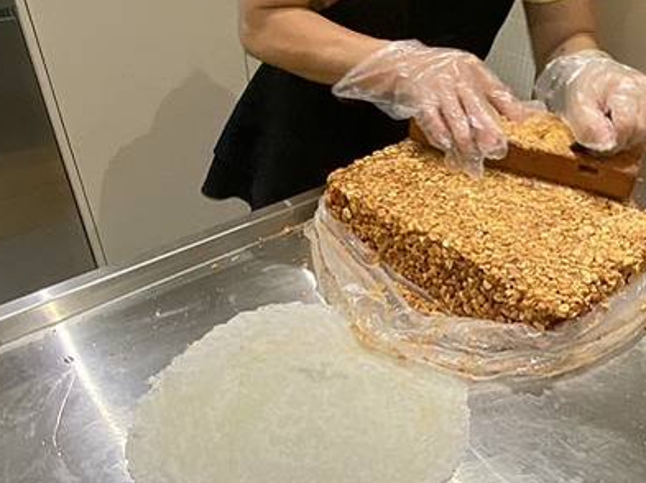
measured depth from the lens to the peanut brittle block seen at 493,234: 118.9 centimeters
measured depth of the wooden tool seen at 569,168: 127.6 centimeters
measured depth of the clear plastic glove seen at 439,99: 126.2 centimeters
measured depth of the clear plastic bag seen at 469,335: 115.8 centimeters
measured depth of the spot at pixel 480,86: 129.6 centimeters
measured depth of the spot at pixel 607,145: 126.1 centimeters
